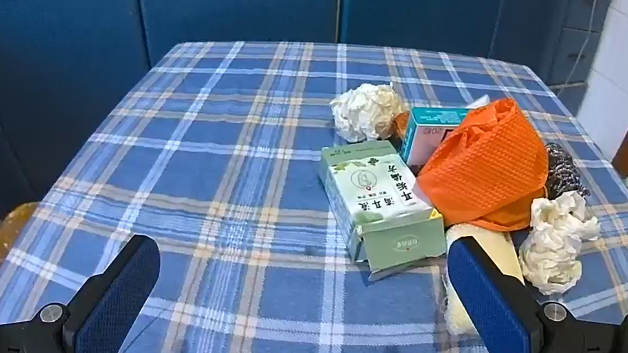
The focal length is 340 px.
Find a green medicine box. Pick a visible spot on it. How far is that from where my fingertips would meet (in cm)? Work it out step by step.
Where the fingertips would meet: pixel (306, 228), depth ~ 13.1 cm
Green medicine box: pixel (390, 226), depth ~ 19.7 cm
Ahead = object depth - fingertip depth = 19.7 - 13.1 = 6.6 cm
Right of the fingertips ~ 5.1 cm
Down from the fingertips ~ 1.8 cm
Distance = sqrt(ahead**2 + right**2 + down**2) = sqrt(6.6**2 + 5.1**2 + 1.8**2) = 8.5 cm
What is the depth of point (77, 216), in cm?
21.9
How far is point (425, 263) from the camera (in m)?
0.199
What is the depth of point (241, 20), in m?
0.598
